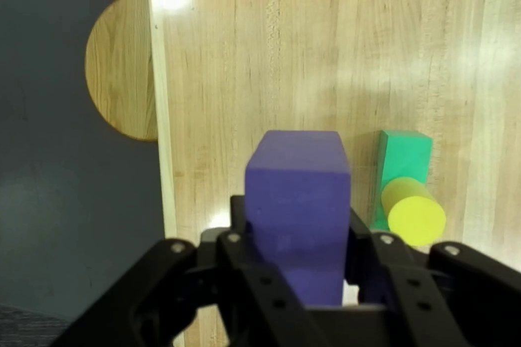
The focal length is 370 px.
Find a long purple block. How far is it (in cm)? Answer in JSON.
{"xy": [298, 172], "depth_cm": 13.3}
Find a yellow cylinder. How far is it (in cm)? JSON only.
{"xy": [415, 216], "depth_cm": 26.9}
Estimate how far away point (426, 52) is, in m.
0.376
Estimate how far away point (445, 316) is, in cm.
8.3
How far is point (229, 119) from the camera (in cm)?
46.2
